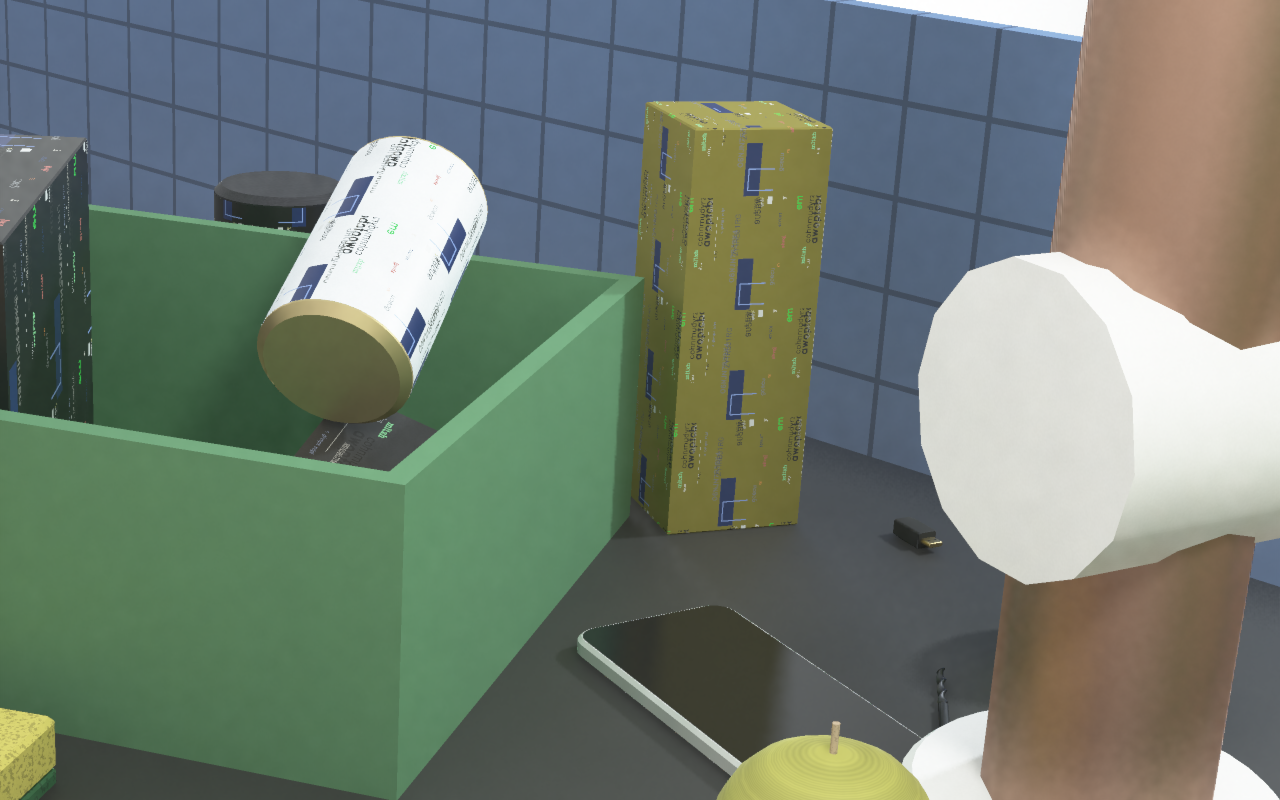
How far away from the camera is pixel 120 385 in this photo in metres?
1.063

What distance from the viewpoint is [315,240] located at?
866mm

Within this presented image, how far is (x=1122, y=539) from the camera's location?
0.609m

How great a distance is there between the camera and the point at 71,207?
93.1 cm

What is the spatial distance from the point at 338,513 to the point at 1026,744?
0.242 m

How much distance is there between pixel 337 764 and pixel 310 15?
92.4 cm

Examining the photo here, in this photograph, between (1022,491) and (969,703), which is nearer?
(1022,491)

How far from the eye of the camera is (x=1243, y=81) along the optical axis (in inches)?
23.24

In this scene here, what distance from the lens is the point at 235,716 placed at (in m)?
0.750

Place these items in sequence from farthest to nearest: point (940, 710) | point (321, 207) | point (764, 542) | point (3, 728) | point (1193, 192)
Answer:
point (321, 207) > point (764, 542) > point (940, 710) > point (3, 728) > point (1193, 192)

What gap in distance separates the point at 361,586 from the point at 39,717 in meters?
0.123

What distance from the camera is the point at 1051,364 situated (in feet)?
2.041

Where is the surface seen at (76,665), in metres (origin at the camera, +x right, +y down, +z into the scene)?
(-0.206, 0.097, 0.762)

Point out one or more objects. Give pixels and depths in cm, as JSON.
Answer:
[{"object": "can", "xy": [374, 281], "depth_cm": 84.0}, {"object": "plug", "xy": [915, 533], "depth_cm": 99.7}]

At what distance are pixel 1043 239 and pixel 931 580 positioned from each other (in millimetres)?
305

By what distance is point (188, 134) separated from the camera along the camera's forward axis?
5.511 ft

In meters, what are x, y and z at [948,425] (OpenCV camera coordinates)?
(0.099, 0.008, 0.668)

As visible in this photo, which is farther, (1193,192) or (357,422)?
(357,422)
